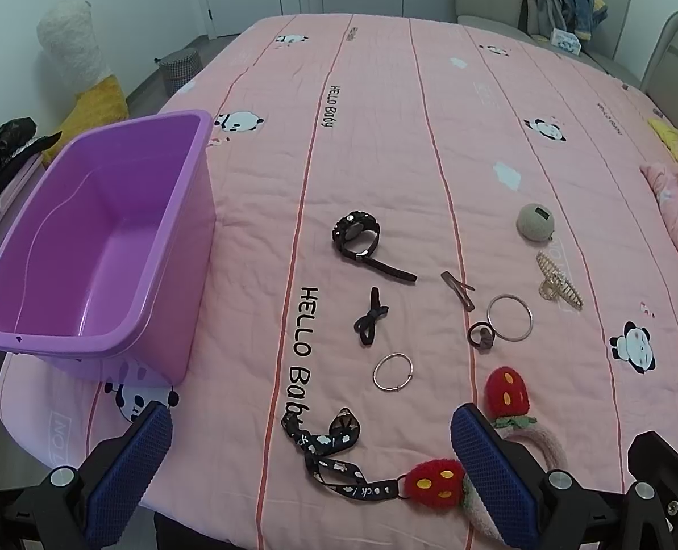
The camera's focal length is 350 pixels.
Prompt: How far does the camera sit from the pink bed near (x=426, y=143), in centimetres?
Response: It's roughly 66.4cm from the lens.

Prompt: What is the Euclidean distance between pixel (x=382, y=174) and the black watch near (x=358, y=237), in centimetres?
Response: roughly 15.6cm

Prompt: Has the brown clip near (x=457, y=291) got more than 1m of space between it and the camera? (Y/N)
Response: N.

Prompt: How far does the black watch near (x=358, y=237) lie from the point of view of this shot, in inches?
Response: Its depth is about 20.7in.

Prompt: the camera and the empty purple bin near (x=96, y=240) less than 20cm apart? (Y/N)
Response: N.

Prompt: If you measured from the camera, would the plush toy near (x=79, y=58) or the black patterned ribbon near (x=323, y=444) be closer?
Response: The black patterned ribbon sits closer.

